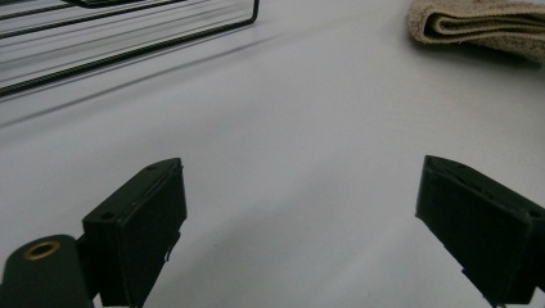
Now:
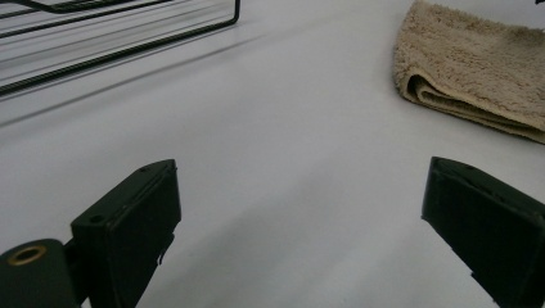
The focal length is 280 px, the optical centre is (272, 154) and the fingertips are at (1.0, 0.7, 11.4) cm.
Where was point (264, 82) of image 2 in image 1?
[283, 80]
